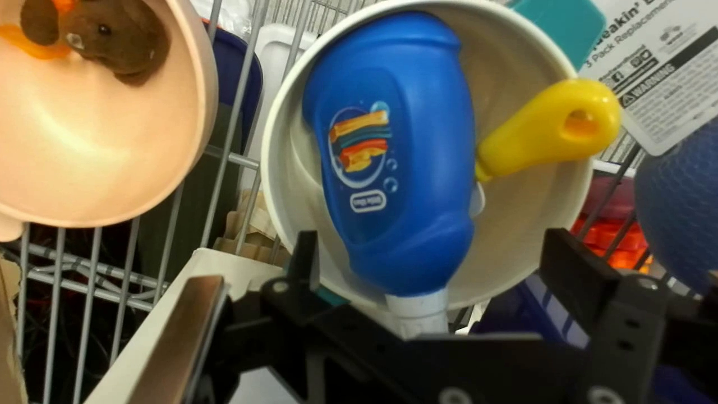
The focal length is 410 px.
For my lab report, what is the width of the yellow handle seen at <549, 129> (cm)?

Best guess: 2.6 cm.

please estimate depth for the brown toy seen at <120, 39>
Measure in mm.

The brown toy seen at <120, 39> sits about 167 mm away.

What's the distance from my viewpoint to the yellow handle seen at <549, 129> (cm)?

13.9 cm from the camera.

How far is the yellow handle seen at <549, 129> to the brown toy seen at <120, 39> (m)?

The distance is about 0.168 m.

